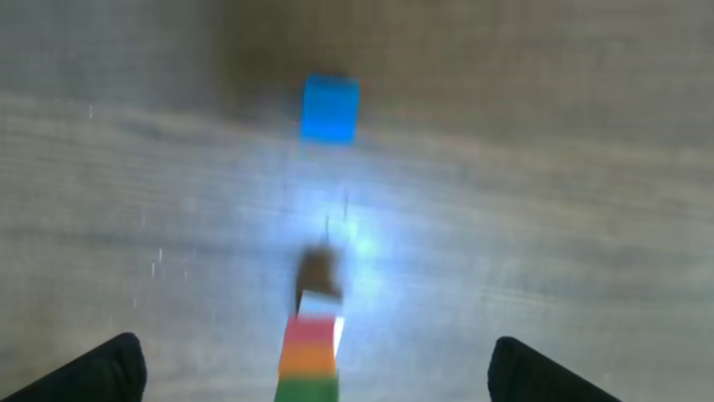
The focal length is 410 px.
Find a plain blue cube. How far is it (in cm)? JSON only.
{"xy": [333, 92], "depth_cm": 19.3}
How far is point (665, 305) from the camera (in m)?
0.247
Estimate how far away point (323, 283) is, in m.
0.252
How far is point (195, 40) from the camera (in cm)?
21.6
